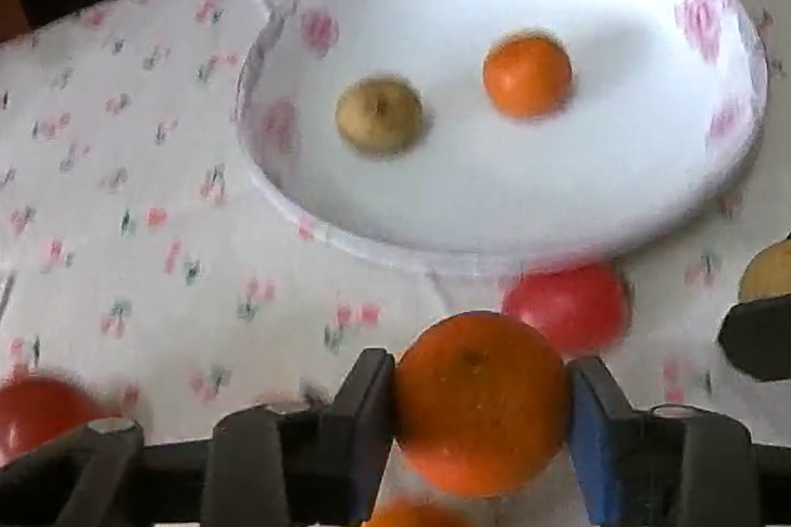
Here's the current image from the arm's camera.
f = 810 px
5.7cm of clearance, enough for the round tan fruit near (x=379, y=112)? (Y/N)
Y

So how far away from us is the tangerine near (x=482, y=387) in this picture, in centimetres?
13.8cm

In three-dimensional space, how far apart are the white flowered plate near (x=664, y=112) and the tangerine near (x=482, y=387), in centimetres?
16.9cm

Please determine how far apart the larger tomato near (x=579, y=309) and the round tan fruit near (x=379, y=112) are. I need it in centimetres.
9.6cm

